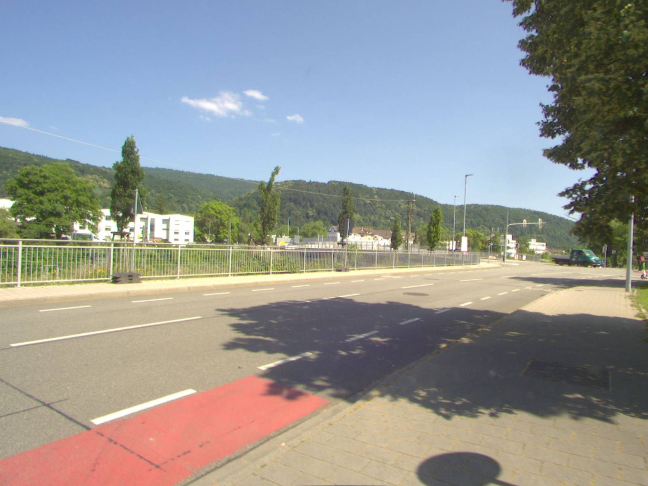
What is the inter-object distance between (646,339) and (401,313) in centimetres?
468

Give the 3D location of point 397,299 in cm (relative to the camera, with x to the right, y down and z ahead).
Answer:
(222, 164, 1188)

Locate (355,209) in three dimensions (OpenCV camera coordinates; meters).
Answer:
(2.16, -2.11, 26.62)

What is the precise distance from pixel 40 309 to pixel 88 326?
263 cm

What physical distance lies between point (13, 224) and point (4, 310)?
80.3 m

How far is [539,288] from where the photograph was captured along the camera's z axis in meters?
17.4

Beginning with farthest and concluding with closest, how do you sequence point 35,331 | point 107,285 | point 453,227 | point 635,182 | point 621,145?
point 453,227 > point 107,285 > point 35,331 > point 635,182 > point 621,145

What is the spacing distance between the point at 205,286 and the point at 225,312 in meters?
5.84

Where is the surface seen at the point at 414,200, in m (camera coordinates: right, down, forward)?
(12.13, -5.48, 52.42)

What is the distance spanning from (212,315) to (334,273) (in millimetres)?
13286

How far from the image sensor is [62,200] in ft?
258

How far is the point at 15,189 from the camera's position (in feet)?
256

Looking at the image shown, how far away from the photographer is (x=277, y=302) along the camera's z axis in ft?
33.6

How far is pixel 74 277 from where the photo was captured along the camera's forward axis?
1295 centimetres

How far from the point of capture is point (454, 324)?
8.39 metres

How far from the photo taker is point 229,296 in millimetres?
11177

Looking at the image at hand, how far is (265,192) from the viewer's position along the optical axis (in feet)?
69.2

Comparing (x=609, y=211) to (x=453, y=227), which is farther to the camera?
(x=453, y=227)

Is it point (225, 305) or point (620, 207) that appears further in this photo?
point (225, 305)

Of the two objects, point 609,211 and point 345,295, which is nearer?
point 609,211

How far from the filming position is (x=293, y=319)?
809cm

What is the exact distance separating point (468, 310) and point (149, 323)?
7.74 metres

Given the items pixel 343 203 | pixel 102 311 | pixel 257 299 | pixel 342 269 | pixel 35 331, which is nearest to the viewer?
pixel 35 331
